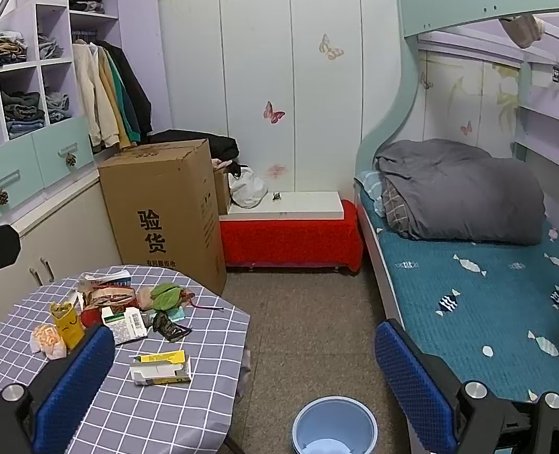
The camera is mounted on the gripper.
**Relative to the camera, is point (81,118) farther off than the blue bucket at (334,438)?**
Yes

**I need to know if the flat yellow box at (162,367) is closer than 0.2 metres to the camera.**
No

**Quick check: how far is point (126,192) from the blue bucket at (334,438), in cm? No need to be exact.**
My estimate is 129 centimetres.

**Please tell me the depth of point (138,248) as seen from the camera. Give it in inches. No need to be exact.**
Maybe 57 inches.

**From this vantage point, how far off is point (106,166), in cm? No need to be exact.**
I'd estimate 123 centimetres.

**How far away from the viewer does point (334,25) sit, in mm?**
That's 1547 millimetres.

